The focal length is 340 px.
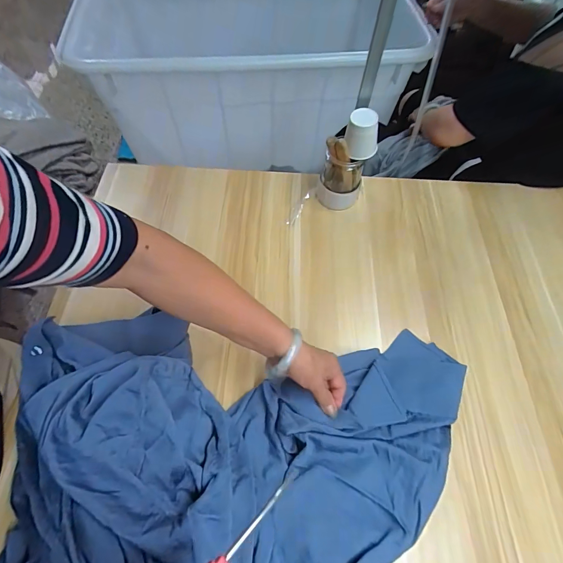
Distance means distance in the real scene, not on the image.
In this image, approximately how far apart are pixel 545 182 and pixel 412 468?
66.1 cm

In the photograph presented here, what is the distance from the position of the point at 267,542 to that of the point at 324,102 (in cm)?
98.5

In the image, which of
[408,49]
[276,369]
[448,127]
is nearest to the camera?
[276,369]

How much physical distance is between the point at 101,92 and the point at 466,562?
115.6 cm

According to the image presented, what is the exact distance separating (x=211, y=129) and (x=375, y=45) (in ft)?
2.051

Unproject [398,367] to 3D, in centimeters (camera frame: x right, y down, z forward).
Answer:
(17.9, 13.2, 51.9)

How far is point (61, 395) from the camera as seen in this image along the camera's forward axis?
0.421 m

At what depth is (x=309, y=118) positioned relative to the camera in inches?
39.74

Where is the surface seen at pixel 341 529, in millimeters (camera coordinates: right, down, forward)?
(72, 295, 405)

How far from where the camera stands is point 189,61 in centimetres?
80.0

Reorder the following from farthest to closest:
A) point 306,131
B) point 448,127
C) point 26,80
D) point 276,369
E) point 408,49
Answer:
point 26,80 > point 306,131 > point 408,49 > point 448,127 > point 276,369

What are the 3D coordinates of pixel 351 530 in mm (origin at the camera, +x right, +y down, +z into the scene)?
(84, 297, 406)

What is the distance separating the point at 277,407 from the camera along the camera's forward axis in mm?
468

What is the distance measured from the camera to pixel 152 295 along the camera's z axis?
377 millimetres

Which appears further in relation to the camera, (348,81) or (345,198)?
(348,81)

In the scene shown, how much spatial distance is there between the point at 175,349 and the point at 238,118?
0.765 metres

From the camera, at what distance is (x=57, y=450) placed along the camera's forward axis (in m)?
0.380

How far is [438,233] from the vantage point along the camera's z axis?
66.0 cm

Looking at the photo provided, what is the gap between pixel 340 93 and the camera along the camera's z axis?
917 mm

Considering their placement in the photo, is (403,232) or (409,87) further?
(409,87)

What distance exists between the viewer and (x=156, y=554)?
13.15 inches

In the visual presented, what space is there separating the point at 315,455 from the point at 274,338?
0.577ft

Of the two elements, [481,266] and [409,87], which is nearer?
[481,266]
